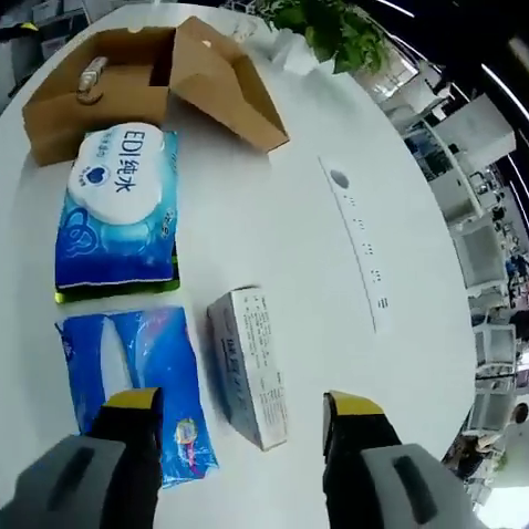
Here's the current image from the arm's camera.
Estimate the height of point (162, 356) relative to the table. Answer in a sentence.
It's 0.055 meters up.
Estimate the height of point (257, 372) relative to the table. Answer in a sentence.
Its height is 0.062 meters.
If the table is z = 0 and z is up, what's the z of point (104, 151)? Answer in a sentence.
Its height is 0.067 meters.
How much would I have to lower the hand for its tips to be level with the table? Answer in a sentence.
I'd estimate 0.081 meters.
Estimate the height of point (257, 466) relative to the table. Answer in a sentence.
Its height is 0.000 meters.
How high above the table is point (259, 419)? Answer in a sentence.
Its height is 0.062 meters.
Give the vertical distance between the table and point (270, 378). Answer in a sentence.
Its height is 0.062 meters.
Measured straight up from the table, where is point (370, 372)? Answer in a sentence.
Its height is 0.000 meters.
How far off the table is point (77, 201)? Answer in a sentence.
Its height is 0.066 meters.
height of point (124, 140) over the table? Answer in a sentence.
It's 0.066 meters up.
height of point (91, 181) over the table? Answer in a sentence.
It's 0.069 meters up.
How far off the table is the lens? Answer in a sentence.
The camera is at 0.205 meters.
